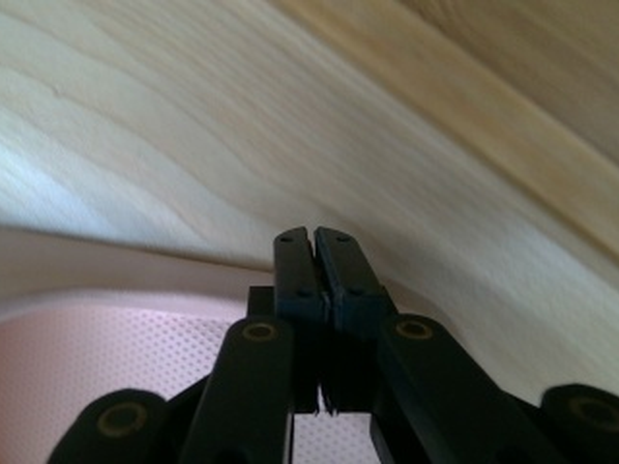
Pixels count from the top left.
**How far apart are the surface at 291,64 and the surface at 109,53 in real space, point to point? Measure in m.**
0.063

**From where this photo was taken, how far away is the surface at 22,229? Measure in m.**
0.137

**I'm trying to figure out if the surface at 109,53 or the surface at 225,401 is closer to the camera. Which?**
surface at 225,401

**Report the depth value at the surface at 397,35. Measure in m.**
0.135

